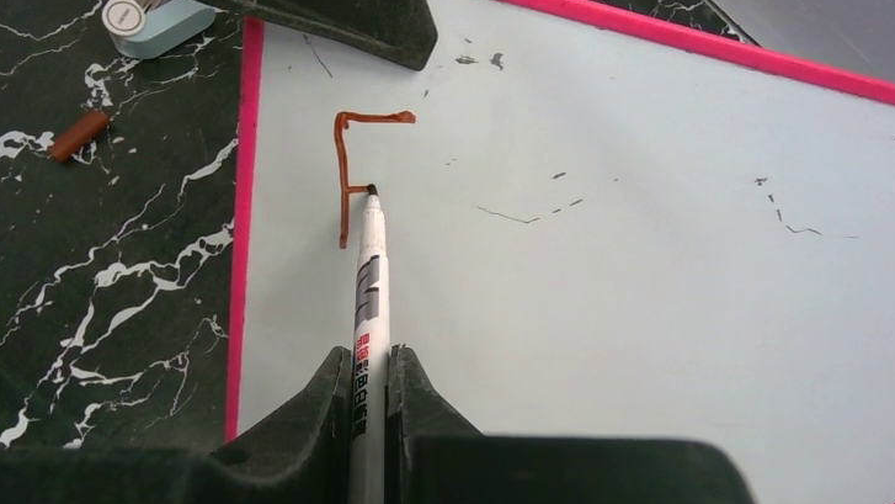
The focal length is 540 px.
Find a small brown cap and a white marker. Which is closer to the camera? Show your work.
Small brown cap: at (78, 133), depth ≈ 34.5 cm
White marker: at (368, 285), depth ≈ 15.6 cm
Depths: 15.6 < 34.5
Answer: white marker
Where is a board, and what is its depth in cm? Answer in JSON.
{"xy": [642, 316], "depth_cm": 23.5}
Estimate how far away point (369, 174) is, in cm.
19.2
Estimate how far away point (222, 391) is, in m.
0.35
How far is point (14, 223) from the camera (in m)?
0.34
